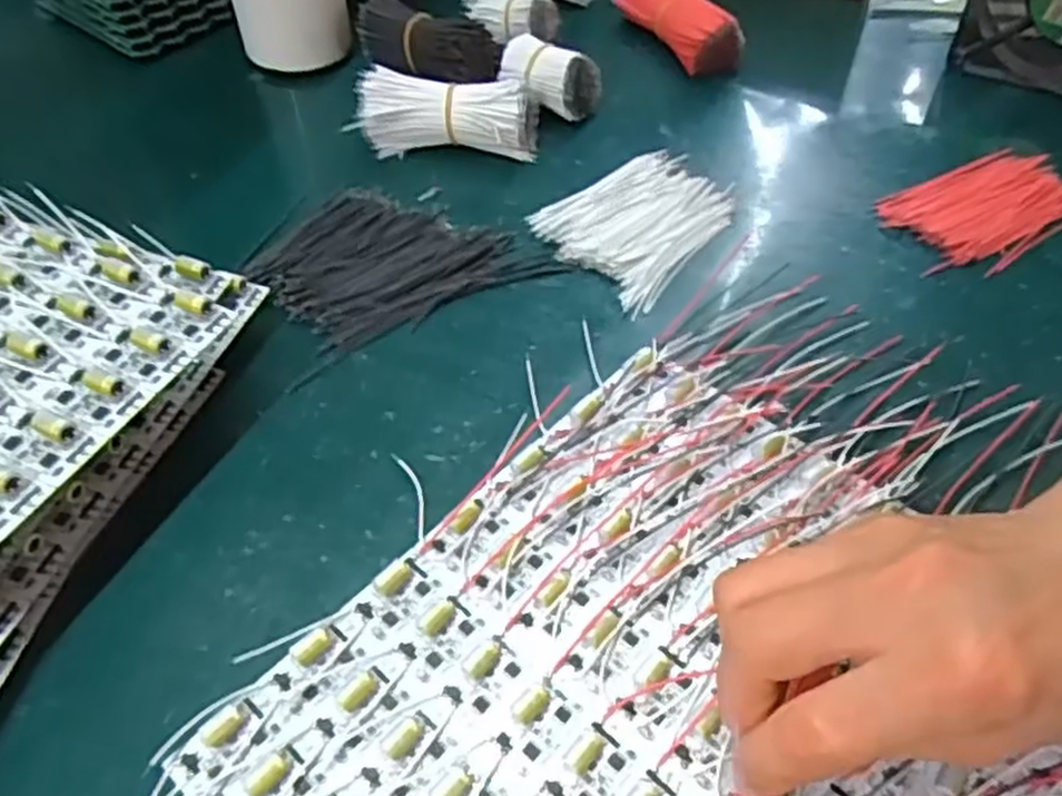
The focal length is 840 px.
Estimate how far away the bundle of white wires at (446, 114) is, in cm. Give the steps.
Edges: (355, 111), (538, 116)
Real size: about 9.8 cm
Apparent size = sqrt((538 - 355)^2 + (116 - 111)^2) = 183 px
Distance = focal length * real size / apparent size = 840 * 9.8 / 183 = 45.0 cm
